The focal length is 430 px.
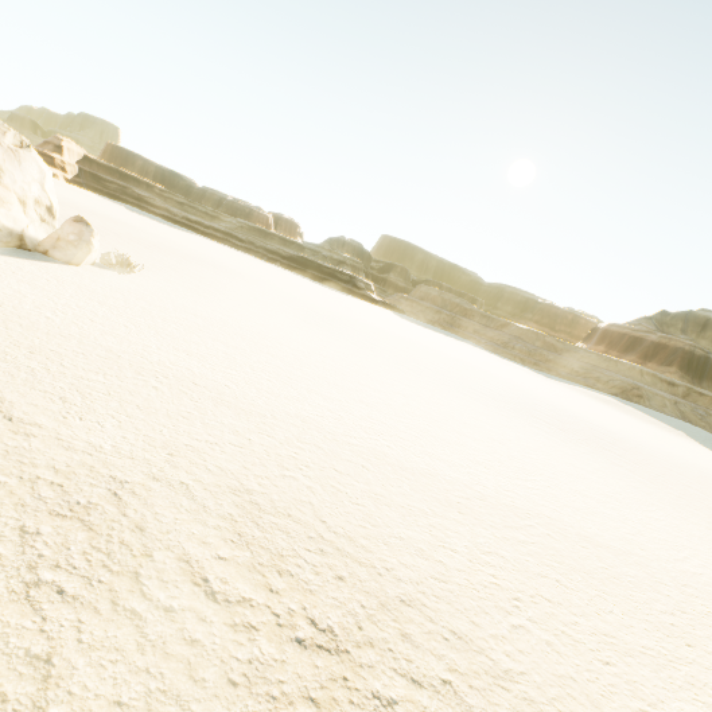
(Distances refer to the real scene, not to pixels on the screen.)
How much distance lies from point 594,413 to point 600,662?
4366 cm

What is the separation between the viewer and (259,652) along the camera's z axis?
362 cm

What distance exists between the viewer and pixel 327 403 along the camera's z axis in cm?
1154

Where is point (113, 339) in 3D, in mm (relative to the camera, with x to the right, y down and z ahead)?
(-5608, -355, 9716)

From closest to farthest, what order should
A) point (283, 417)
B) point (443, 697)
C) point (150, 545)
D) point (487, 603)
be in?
point (443, 697), point (150, 545), point (487, 603), point (283, 417)

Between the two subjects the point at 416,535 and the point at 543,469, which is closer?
the point at 416,535

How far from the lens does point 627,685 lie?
17.0ft

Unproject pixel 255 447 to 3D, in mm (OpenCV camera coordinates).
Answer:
(-1748, 1588, 7307)

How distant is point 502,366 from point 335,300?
85.1ft

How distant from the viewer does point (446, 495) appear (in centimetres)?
858

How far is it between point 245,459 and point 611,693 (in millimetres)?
5453

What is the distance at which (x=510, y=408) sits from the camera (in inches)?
957

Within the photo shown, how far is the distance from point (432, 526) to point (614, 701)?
116 inches

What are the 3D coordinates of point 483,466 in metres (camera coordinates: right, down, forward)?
(3.38, 2.96, 11.56)

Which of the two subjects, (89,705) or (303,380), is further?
(303,380)

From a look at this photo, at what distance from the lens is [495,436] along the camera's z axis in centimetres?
1571

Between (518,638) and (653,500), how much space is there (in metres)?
13.7

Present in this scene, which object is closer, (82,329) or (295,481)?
(295,481)

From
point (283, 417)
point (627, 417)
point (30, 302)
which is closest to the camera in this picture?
point (283, 417)

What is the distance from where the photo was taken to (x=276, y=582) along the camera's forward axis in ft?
14.7

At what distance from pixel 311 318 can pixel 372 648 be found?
84.9 feet

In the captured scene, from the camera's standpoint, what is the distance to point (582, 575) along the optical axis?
7568 mm

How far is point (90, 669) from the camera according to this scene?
2944mm
